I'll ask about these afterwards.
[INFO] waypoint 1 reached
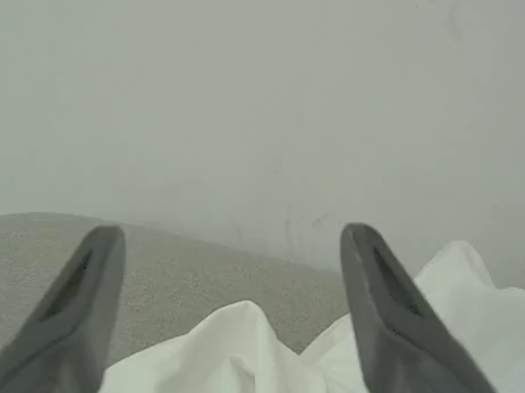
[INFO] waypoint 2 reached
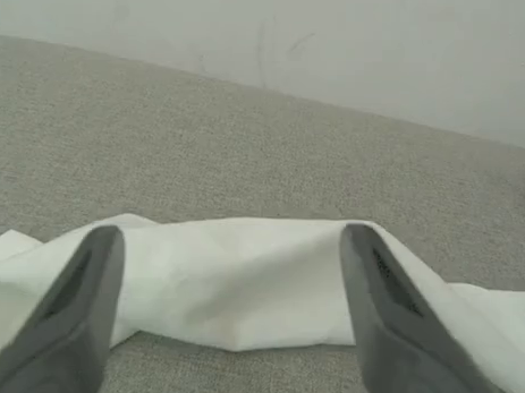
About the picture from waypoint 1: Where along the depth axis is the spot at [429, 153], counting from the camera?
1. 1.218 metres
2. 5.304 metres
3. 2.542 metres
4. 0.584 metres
4
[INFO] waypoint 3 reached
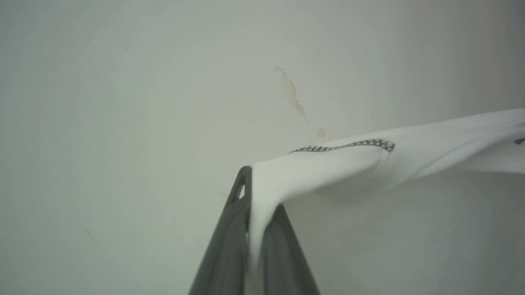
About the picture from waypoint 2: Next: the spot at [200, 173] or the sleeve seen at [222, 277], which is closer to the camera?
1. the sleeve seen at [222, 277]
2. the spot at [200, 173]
1
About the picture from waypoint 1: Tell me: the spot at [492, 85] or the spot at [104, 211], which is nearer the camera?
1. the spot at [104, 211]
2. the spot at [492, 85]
2
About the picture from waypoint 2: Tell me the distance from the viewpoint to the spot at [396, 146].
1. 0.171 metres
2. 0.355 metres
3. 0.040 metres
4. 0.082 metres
2
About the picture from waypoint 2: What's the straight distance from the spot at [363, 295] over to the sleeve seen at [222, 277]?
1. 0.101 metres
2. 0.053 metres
1
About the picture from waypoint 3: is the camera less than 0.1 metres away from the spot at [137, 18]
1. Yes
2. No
2
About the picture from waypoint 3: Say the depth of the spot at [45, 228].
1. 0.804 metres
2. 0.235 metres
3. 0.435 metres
2
